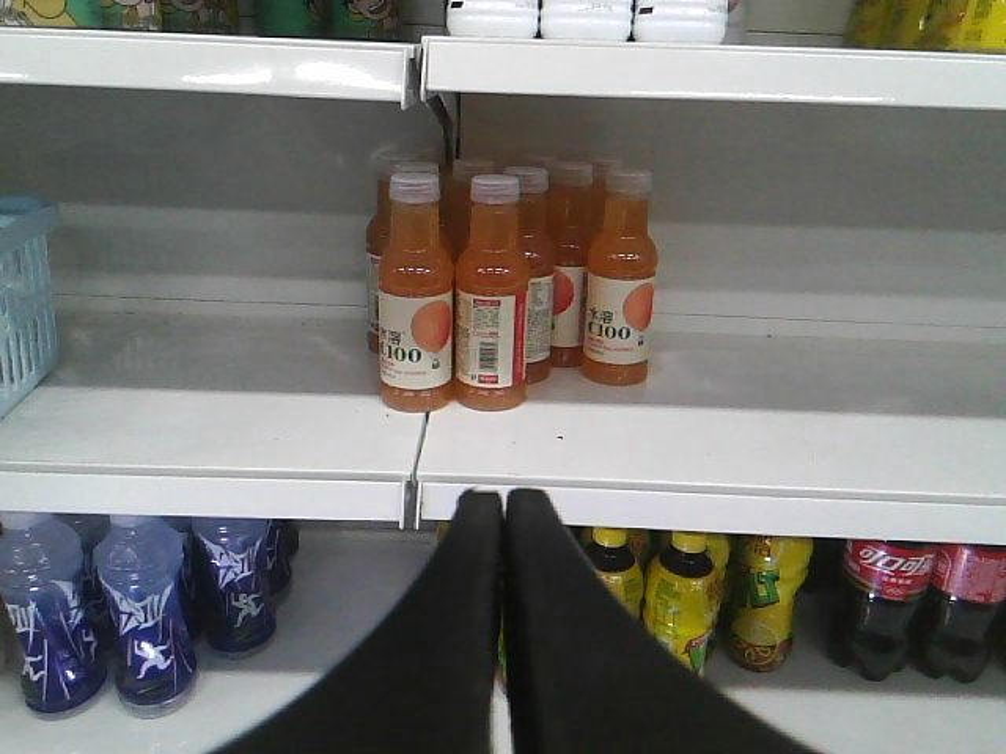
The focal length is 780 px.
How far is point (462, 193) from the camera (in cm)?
65.4
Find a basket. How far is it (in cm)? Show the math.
Pixel: (29, 346)
Edges: (29, 197), (29, 391)
Size in the image = 391 - 197 = 194 px
Actual size: about 16.9 cm
Distance = focal length * actual size / size in the image = 780 * 16.9 / 194 = 67.9 cm
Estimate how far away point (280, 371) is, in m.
0.736
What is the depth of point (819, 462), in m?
0.609
